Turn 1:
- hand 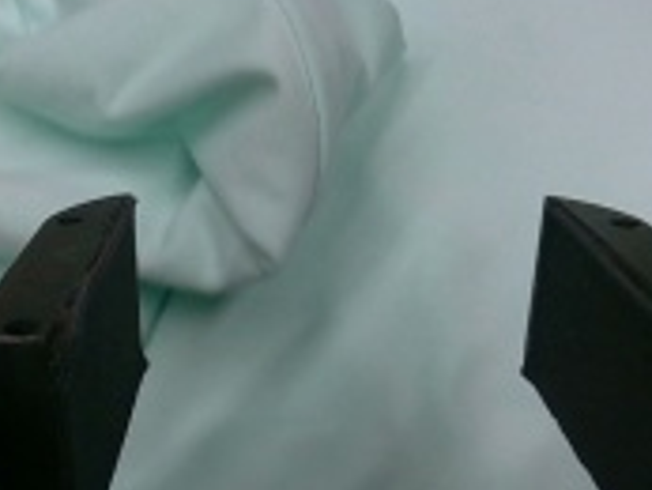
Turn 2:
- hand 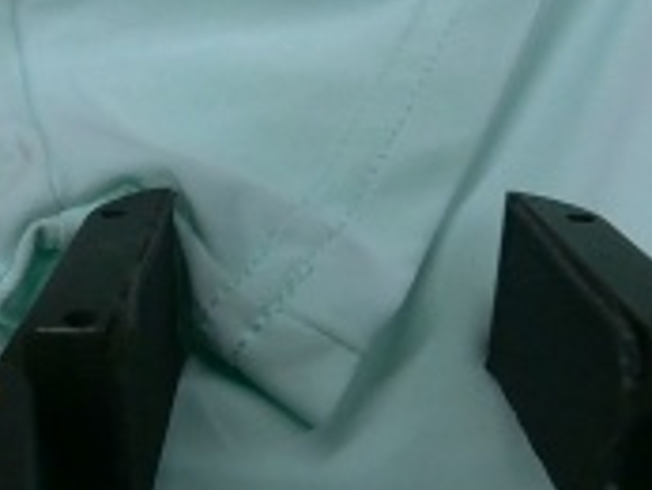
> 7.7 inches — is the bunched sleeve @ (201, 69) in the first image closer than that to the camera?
Yep.
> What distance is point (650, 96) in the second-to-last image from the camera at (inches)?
6.5
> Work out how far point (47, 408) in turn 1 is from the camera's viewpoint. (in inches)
2.8
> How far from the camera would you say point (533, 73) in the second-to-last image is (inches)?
6.5
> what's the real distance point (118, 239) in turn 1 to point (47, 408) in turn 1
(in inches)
1.0
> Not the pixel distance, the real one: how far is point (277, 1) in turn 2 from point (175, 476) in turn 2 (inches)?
2.7
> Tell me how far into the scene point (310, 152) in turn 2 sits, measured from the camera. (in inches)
4.1
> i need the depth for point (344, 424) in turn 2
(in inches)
3.6
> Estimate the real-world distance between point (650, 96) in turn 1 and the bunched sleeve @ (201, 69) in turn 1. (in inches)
3.8
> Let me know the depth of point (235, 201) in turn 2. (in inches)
4.0
